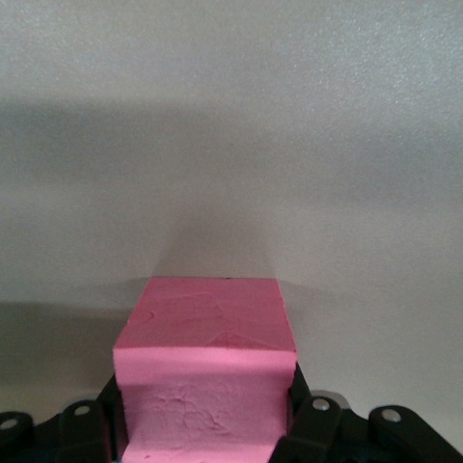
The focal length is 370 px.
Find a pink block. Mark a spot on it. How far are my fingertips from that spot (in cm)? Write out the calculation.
Where the fingertips would meet: pixel (210, 368), depth ≈ 16.4 cm
Pink block: pixel (205, 352), depth ≈ 11.5 cm
Ahead = object depth - fingertip depth = 11.5 - 16.4 = -4.9 cm
Right of the fingertips ≈ 0.2 cm
Down from the fingertips ≈ -2.3 cm
Distance = √(ahead² + right² + down²) = √((-4.9)² + 0.2² + (-2.3)²) = 5.4 cm
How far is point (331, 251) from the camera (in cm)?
16.7
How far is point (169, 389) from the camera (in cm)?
11.7
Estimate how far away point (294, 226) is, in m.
0.16
